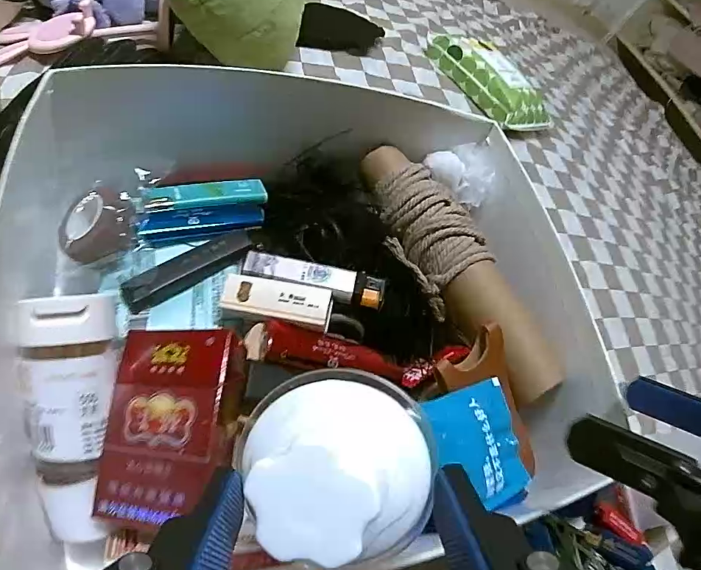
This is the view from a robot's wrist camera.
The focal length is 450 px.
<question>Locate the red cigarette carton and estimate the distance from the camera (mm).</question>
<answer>(x=163, y=424), 167 mm</answer>
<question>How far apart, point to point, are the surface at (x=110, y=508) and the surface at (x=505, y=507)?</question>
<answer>196 mm</answer>
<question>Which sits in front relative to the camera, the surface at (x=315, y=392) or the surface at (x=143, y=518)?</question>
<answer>the surface at (x=315, y=392)</answer>
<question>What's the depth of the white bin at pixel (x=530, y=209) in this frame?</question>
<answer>294 mm</answer>
